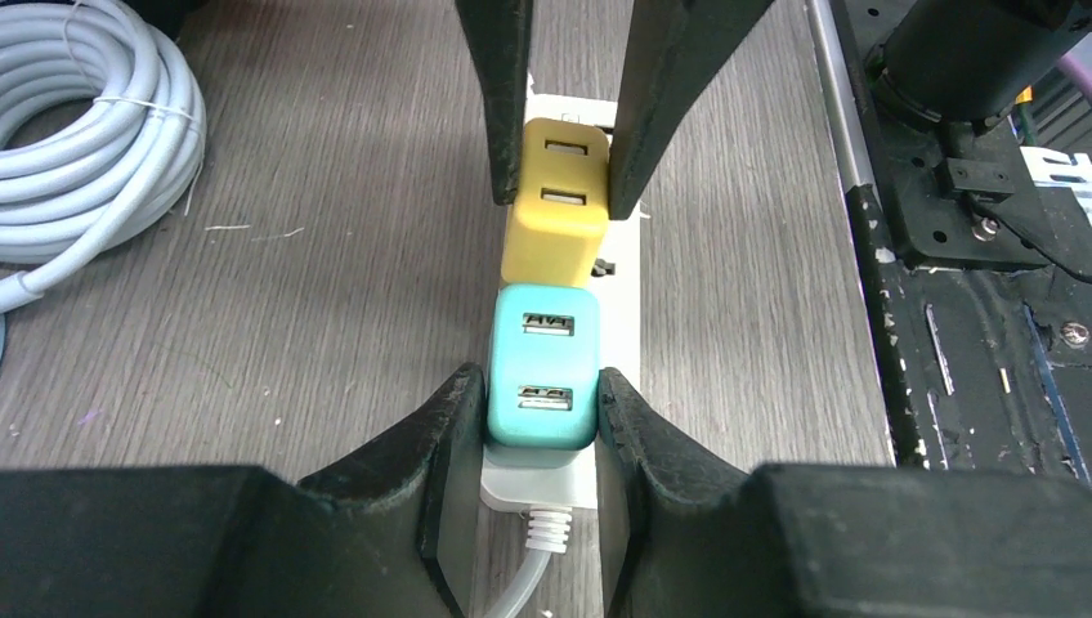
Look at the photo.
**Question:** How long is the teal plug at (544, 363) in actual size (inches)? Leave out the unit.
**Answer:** 1.5

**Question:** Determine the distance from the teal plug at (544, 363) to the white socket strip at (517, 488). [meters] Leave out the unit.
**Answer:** 0.041

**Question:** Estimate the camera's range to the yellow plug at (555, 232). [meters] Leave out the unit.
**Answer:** 0.147

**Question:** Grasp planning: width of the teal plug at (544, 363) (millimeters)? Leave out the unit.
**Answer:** 25

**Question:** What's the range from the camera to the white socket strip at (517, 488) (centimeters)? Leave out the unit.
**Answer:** 14.8

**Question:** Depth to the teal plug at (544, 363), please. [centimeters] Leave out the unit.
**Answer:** 12.8

